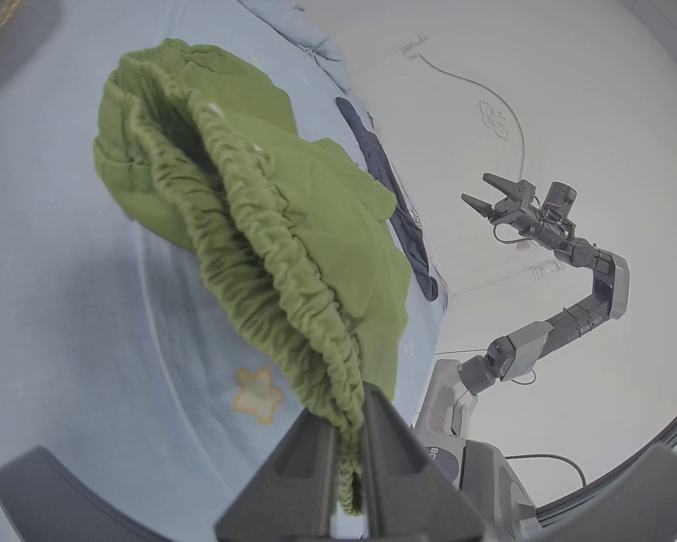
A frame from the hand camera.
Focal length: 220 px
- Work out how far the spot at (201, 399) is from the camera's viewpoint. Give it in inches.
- 3.6 in
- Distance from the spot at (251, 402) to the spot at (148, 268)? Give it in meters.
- 0.093 m
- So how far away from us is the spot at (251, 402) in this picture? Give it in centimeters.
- 11.4 cm
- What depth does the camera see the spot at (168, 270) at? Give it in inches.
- 4.1 in
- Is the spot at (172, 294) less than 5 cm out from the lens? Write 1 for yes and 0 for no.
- 0
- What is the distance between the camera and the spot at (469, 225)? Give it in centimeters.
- 85.3 cm
